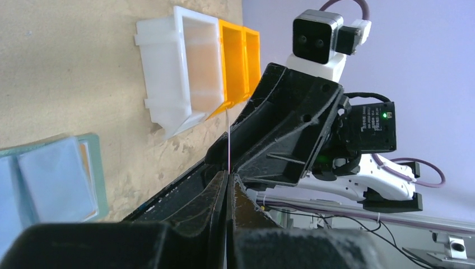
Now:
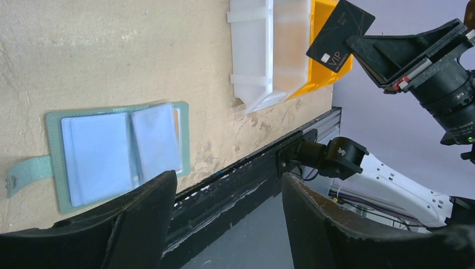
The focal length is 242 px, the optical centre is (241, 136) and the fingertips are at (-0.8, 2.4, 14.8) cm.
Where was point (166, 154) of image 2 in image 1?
[73, 197]
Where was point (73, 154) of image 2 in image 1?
out of view
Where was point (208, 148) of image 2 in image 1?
[128, 181]
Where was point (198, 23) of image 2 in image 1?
[101, 45]
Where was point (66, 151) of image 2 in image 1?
out of view
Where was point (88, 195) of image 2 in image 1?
out of view
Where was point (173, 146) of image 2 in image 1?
[82, 186]
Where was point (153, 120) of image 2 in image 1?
[51, 160]
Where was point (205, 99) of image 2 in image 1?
[118, 128]
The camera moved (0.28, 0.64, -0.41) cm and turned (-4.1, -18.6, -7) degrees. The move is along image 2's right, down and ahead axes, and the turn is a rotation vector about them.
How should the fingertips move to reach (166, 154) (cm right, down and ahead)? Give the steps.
Same point in image 1: (73, 197)
Lens distortion: small
With the camera's turn undone = (73, 197) rotated by (4.1, 18.6, 7) degrees = (168, 158)
Parallax in y = 158 - 154 = 4 px, too small to triangulate
Depth ≈ 31.3 cm
Right of the camera = (x - centre x) · depth / focal length = (166 - 241) · 31.3 / 242 = -9.7 cm
Down from the camera = (y - centre y) · depth / focal length = (154 - 136) · 31.3 / 242 = 2.3 cm
From the fingertips = (right, down, depth) - fingertips = (-9.7, 2.3, 31.3) - (-0.8, 2.4, 14.8) = (-8.9, -0.1, 16.5) cm
Is that point where the fingertips would close? no
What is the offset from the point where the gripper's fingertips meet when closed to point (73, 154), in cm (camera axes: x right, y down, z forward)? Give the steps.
Same point in image 1: out of view, so can't triangulate
Depth ≈ 23.6 cm
Right of the camera ≈ -16.7 cm
Down from the camera ≈ 1.8 cm
From the fingertips = (right, down, depth) - fingertips = (-16.7, 1.8, 23.6) - (-0.8, 2.4, 14.8) = (-15.9, -0.6, 8.8) cm
Is that point where the fingertips would close? no
